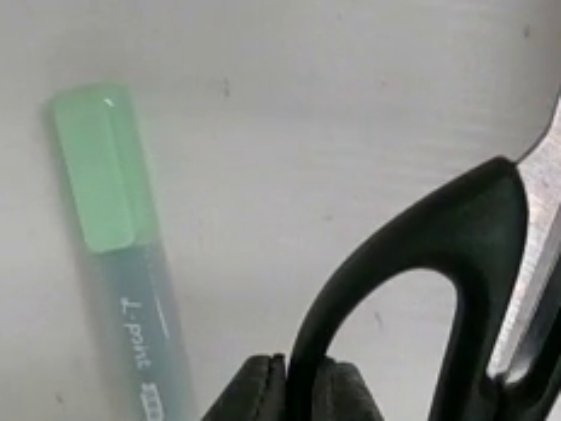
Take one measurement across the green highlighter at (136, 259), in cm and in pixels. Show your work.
Real size ≈ 1.9 cm
Opposite edges: (96, 270), (162, 253)
Size in pixels = √((162 − 96)² + (270 − 253)²) = 68 px
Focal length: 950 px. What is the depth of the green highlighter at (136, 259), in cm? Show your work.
Depth = focal length × real size ÷ size in pixels = 950 × 1.9 ÷ 68 = 26.5 cm
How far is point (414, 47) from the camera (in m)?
0.27
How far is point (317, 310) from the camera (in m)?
0.14
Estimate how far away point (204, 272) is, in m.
0.28
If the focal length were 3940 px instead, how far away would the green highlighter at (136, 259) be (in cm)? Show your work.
Depth = focal length × real size ÷ size in pixels = 3940 × 1.9 ÷ 68 = 110.1 cm
